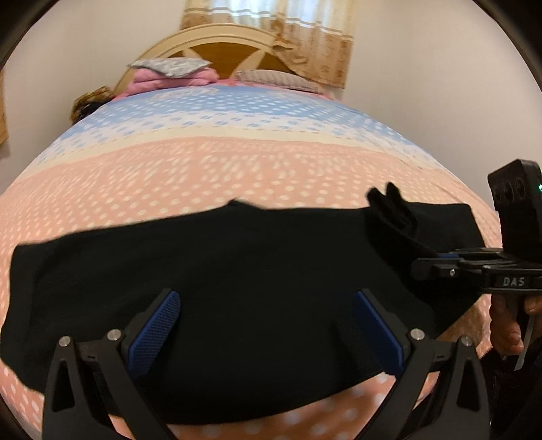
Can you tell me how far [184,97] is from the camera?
2.193 ft

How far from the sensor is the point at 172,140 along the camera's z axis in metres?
0.327

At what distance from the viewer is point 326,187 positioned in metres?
0.255

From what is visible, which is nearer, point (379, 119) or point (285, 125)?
point (285, 125)

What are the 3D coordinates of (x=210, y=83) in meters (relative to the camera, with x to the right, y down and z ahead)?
(-0.351, -0.964, 1.063)

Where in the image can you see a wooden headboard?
(220, 51)

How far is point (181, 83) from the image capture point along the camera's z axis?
94.1 centimetres

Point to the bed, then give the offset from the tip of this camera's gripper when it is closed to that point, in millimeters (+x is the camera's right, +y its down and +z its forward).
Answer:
[253,162], offset (-16, -136, 163)

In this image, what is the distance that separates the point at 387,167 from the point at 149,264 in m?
0.404

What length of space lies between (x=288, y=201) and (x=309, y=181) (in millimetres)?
55

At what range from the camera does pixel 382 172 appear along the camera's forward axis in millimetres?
300

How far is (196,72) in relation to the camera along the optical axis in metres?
0.962

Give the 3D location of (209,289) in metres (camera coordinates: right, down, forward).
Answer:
(-0.036, 0.038, 0.130)

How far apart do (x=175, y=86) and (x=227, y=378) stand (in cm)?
136.9

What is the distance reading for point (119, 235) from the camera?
0.510 feet

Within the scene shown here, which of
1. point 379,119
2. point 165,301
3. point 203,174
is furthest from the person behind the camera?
point 379,119

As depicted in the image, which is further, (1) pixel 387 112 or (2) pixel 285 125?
(1) pixel 387 112

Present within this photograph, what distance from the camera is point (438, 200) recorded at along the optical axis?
263 millimetres

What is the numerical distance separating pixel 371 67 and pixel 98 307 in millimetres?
2536
